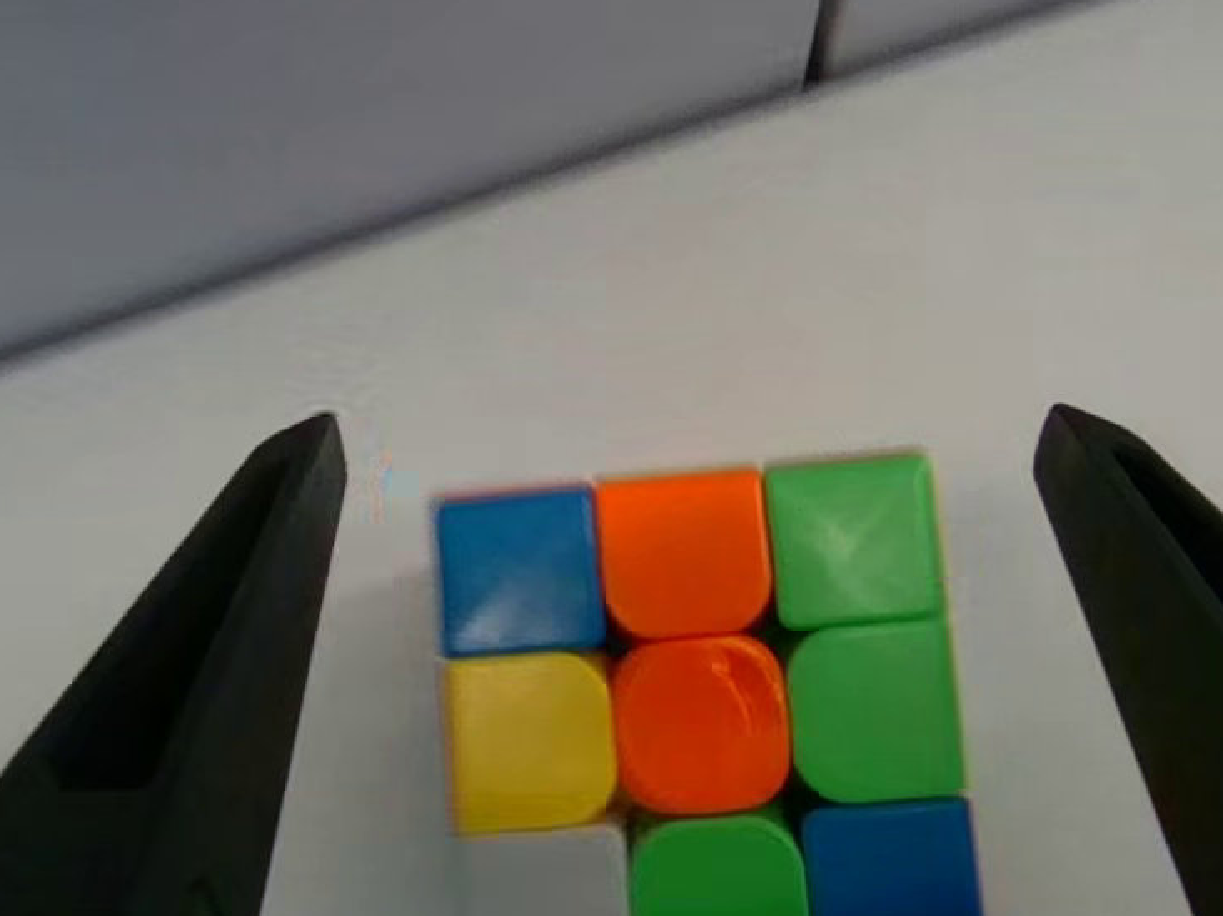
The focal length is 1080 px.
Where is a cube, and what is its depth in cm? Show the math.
Location: (891, 853)
Edges: (810, 897), (977, 885)
Apparent size = √((977 - 810)² + (897 - 885)²) = 167 px
Actual size ≈ 1.7 cm
Distance from the camera = focal length × actual size / apparent size = 1080 × 1.7 / 167 = 11.0 cm
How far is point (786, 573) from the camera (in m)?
0.118
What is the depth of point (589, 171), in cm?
19.7
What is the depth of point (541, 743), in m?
0.116
